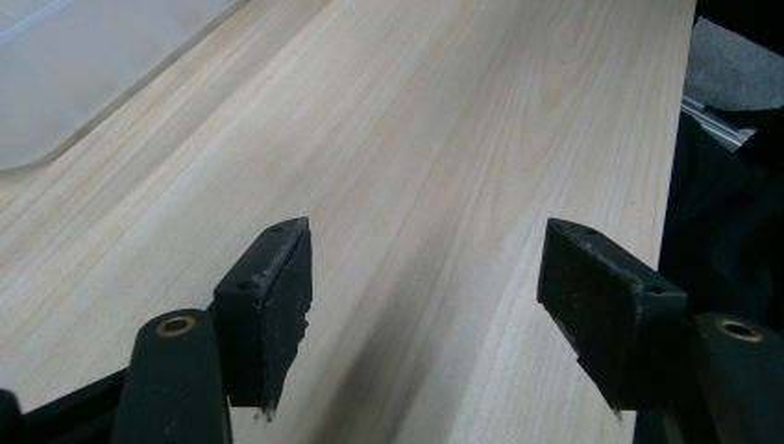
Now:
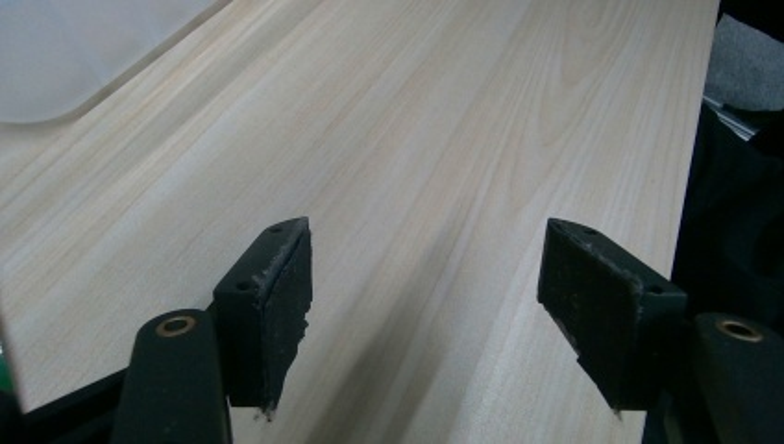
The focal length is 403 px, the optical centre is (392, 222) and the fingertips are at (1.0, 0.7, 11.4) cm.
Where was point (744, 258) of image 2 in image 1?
[728, 267]
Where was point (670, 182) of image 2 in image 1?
[650, 203]
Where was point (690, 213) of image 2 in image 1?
[673, 226]
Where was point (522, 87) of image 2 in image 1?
[502, 112]
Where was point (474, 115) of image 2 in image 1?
[455, 142]
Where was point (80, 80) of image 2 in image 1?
[52, 125]
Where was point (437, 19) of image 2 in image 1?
[416, 45]
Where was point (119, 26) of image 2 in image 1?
[92, 70]
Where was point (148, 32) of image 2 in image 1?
[122, 71]
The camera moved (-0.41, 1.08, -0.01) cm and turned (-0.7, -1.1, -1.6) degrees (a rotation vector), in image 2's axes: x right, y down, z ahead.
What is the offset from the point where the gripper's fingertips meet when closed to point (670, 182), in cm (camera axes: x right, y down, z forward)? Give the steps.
Match in image 1: (650, 203)
Lens distortion: small
With the camera's turn undone = (650, 203) rotated by (0.7, 1.1, 1.6) degrees = (662, 205)
Shift in y = 205 - 182 = 23 px
Pixels from centre = 205 - 222 = -17 px
Depth = (focal length · move down - pixels from centre · move ahead) / shift = (403 · 1.08 - (-17) · (-0.01)) / 23 = (435.24 - 0.17) / 23 = 435.07 / 23 = 18.9 cm
Right of the camera ≈ 13.2 cm
Down from the camera ≈ -1.9 cm
From the fingertips = (right, down, depth) - fingertips = (13.2, -1.9, 18.9) - (1.0, 0.7, 11.4) = (12.2, -2.6, 7.5) cm
Would the fingertips close on that exact spot? no
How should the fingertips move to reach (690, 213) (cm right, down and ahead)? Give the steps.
Match in image 1: (673, 226)
Lens distortion: small
With the camera's turn undone = (673, 226) rotated by (0.7, 1.1, 1.6) degrees = (684, 229)
Shift in y = 229 - 213 = 16 px
Pixels from centre = 229 - 222 = 7 px
Depth = (focal length · move down - pixels from centre · move ahead) / shift = (403 · 1.08 - 7 · (-0.01)) / 16 = (435.24 - (-0.07)) / 16 = 435.31 / 16 = 27.2 cm
Right of the camera ≈ 20.4 cm
Down from the camera ≈ -0.6 cm
From the fingertips = (right, down, depth) - fingertips = (20.4, -0.6, 27.2) - (1.0, 0.7, 11.4) = (19.4, -1.3, 15.8) cm
Would the fingertips close on that exact spot? no
